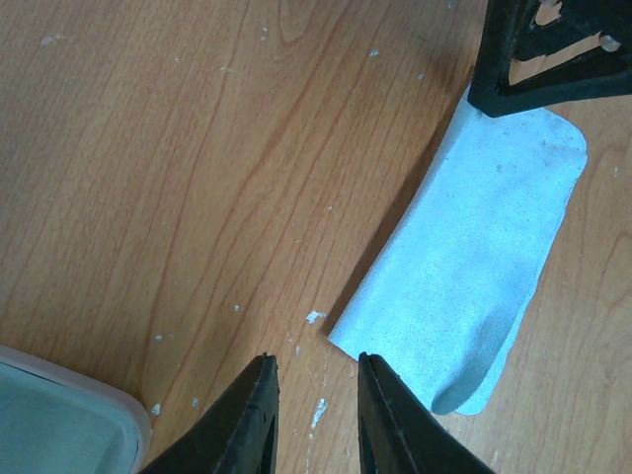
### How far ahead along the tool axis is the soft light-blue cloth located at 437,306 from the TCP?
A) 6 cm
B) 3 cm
A

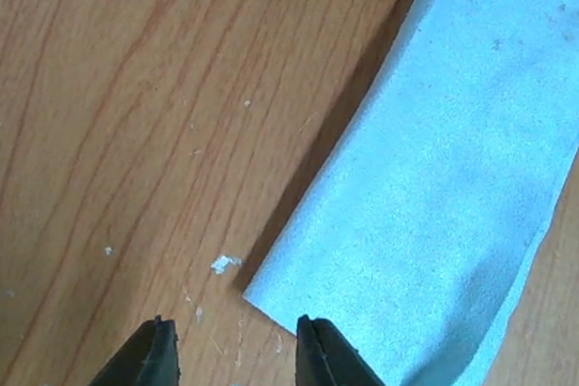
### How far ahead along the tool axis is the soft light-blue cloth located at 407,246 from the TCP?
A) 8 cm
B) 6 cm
B

